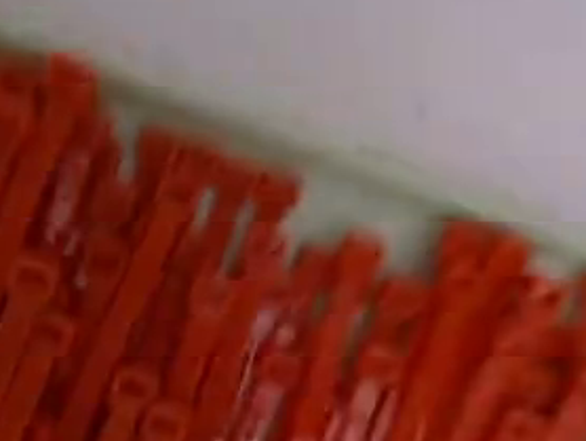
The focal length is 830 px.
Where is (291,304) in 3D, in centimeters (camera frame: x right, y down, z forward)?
(0.0, 1.9, 18.5)

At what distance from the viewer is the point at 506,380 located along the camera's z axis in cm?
18.7

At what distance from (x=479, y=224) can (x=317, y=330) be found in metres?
0.04

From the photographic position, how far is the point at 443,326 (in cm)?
18.4

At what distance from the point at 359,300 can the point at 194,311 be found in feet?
0.12

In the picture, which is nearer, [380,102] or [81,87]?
[81,87]

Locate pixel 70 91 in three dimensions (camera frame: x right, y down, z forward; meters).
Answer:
(-0.045, -0.026, 0.168)

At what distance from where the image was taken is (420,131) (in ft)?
0.65

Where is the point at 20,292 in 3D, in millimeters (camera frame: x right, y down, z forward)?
(-55, 15, 164)

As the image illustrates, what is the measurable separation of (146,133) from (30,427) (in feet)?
0.22

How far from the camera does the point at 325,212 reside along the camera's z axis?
189 mm

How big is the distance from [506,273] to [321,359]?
0.05 metres

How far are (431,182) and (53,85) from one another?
8.5 cm

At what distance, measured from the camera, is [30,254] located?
0.17 metres

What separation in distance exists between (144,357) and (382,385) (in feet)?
0.18

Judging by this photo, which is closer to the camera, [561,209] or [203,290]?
[203,290]

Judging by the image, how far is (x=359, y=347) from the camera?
18.6 cm

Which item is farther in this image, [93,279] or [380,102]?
[380,102]

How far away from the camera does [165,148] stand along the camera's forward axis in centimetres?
18.2

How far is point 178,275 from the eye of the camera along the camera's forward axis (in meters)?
0.18

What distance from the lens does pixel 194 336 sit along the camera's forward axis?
0.18m
